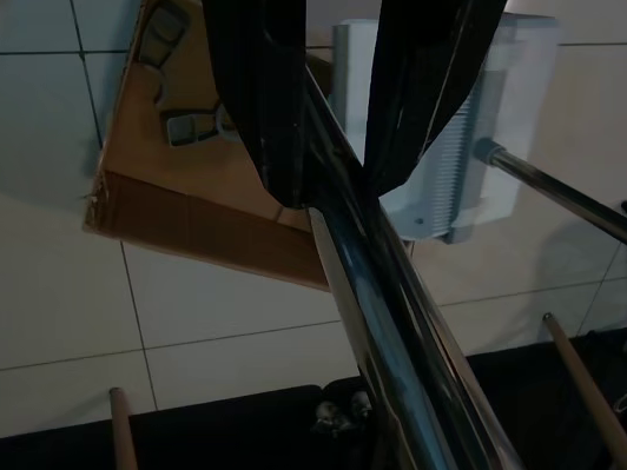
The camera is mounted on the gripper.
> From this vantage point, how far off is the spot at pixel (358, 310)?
9.4 centimetres
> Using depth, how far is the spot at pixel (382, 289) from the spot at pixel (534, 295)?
111.1 centimetres
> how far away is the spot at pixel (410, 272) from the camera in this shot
9.5 centimetres
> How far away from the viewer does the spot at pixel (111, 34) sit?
59.7 centimetres
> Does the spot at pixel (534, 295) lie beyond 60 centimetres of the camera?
yes
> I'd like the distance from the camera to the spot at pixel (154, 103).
64.2 centimetres
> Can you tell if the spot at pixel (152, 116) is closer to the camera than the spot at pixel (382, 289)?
no
